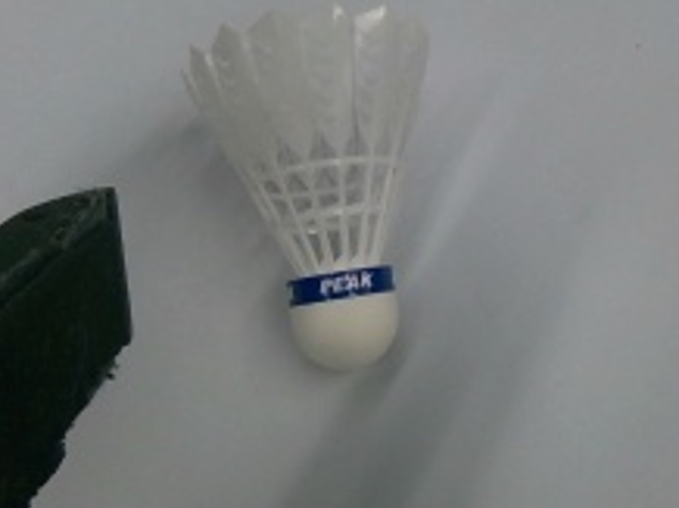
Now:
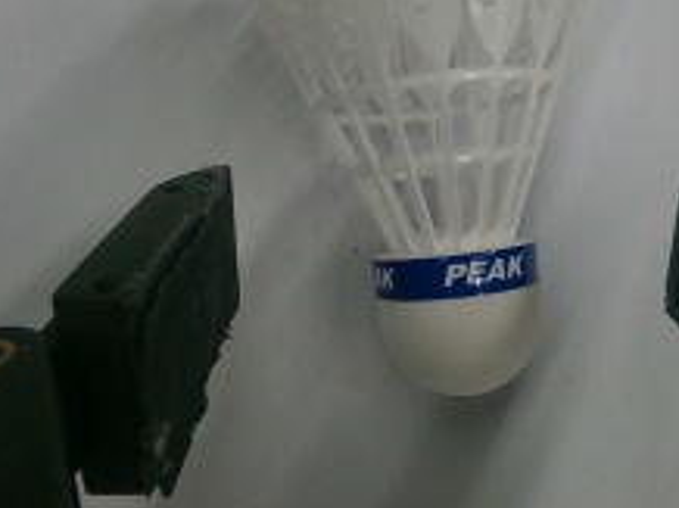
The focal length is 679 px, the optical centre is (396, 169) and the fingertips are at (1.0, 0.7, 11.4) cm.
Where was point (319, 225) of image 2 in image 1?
[264, 266]
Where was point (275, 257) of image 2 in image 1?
[232, 288]
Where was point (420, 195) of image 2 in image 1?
[305, 237]
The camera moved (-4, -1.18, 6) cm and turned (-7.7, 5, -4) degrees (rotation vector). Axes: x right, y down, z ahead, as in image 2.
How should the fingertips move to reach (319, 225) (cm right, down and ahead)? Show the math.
Match in image 1: (264, 266)
Lens distortion: small
Without the rotation = (264, 266) rotated by (7.7, -5, 4) degrees = (199, 164)
Shift in x = 199 - 319 = -120 px
Pixels from centre = 199 - 396 = -197 px
Depth = (focal length * move right - pixels from centre * move ahead) / shift = (679 * (-4) - (-197) * 6) / (-120) = (-2716 - (-1182)) / (-120) = -1534 / (-120) = 12.8 cm
Right of the camera = (x - centre x) * depth / focal length = (319 - 396) * 12.8 / 679 = -1.5 cm
Down from the camera = (y - centre y) * depth / focal length = (225 - 169) * 12.8 / 679 = 1.1 cm
Offset = (right, down, depth) - fingertips = (-1.5, 1.1, 12.8) - (1.0, 0.7, 11.4) = (-2.5, 0.4, 1.4) cm
If I closed now, would that point be between the fingertips? maybe
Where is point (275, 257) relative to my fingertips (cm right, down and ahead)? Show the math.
Match in image 1: (232, 288)
Lens distortion: small
Without the rotation = (232, 288) rotated by (7.7, -5, 4) degrees = (166, 184)
Shift in x = 166 - 275 = -109 px
Pixels from centre = 166 - 396 = -230 px
Depth = (focal length * move right - pixels from centre * move ahead) / shift = (679 * (-4) - (-230) * 6) / (-109) = (-2716 - (-1380)) / (-109) = -1336 / (-109) = 12.3 cm
Right of the camera = (x - centre x) * depth / focal length = (275 - 396) * 12.3 / 679 = -2.2 cm
Down from the camera = (y - centre y) * depth / focal length = (257 - 169) * 12.3 / 679 = 1.6 cm
Offset = (right, down, depth) - fingertips = (-2.2, 1.6, 12.3) - (1.0, 0.7, 11.4) = (-3.2, 0.9, 0.9) cm
If I closed now, would that point be between the fingertips? maybe
